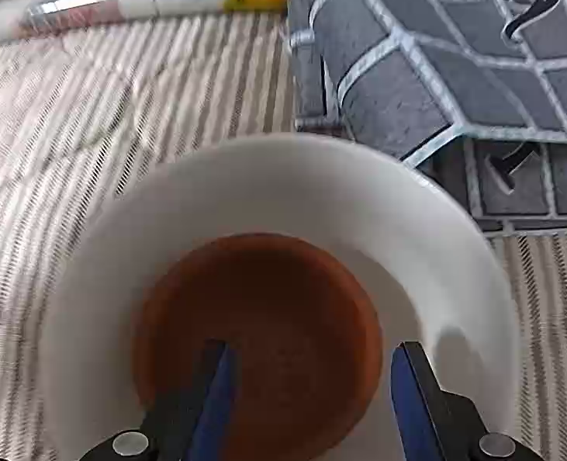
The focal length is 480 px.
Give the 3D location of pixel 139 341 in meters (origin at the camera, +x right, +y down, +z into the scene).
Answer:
(-0.042, 0.032, 0.132)

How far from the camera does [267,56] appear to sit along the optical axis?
9.50 inches

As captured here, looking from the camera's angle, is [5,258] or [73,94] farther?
[73,94]

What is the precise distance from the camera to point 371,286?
5.57 inches

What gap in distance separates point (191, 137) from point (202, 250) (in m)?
0.091

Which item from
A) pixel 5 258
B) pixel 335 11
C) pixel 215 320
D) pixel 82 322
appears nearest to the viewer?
pixel 82 322

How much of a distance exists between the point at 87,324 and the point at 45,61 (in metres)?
0.212

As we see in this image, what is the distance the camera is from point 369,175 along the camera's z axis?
0.133 m

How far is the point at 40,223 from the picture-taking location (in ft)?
0.655

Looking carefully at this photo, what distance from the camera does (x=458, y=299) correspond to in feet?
0.396

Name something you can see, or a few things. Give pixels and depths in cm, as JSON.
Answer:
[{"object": "small round terracotta-brown bowl", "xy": [260, 348], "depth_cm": 13.8}, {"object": "white round plate", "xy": [281, 200], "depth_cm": 14.3}]

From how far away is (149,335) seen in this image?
0.133 metres

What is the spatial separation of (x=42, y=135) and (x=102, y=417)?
0.171 meters

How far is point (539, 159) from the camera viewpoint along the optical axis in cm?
18.3

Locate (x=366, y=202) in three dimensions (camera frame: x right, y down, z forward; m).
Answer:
(0.024, -0.008, 0.136)

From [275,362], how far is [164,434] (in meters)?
0.059

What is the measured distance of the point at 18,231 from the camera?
7.80 inches

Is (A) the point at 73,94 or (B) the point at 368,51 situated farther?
(A) the point at 73,94
